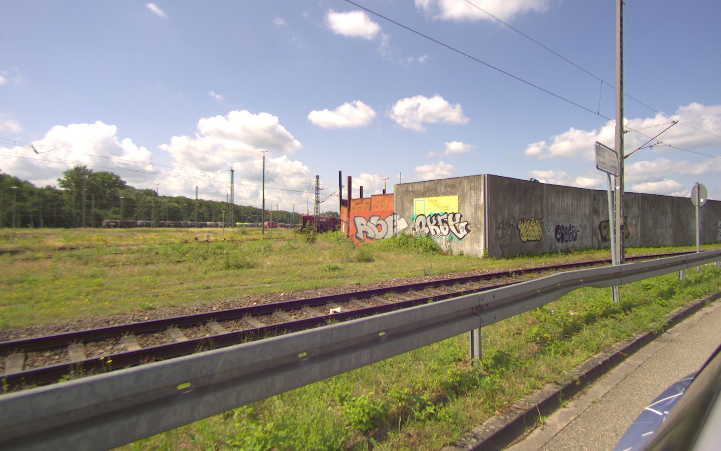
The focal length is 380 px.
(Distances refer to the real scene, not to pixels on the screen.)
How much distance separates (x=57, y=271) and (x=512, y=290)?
14354mm

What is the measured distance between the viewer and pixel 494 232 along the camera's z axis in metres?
18.6

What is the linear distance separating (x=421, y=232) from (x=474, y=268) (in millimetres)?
7790

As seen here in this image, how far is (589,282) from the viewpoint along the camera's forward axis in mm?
5349

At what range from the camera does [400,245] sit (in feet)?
71.2

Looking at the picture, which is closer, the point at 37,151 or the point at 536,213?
the point at 536,213

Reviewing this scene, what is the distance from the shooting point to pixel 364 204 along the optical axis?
998 inches

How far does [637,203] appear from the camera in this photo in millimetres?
27991

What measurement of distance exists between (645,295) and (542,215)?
628 inches

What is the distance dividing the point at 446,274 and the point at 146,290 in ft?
28.6

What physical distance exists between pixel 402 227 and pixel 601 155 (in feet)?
54.2

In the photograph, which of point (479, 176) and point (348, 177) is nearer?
point (479, 176)

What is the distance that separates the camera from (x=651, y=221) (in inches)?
1137

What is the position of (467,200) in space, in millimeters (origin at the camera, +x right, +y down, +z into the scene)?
(5381, -1213, 19134)

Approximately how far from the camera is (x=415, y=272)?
40.4 ft

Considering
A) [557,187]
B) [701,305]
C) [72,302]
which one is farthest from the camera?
[557,187]

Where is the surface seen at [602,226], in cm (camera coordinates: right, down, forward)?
(1652, 8, 2599)

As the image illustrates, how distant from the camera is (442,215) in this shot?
20109 millimetres

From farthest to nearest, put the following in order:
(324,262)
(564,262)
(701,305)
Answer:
(564,262), (324,262), (701,305)

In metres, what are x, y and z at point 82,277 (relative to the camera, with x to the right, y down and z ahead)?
(-7.79, 1.41, 10.46)

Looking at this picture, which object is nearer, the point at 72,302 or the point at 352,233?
the point at 72,302

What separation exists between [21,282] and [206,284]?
4.56 meters

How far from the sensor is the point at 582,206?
968 inches
